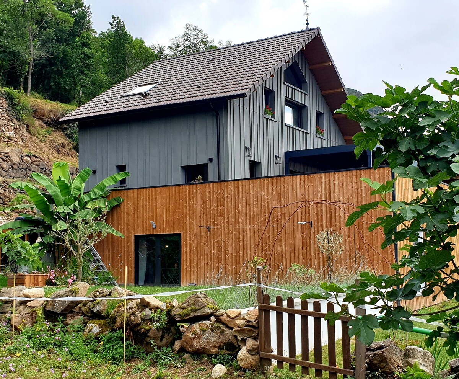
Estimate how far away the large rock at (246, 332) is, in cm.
717.6
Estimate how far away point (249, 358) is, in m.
6.977
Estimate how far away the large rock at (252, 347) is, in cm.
701.6
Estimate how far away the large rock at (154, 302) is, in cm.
828.9
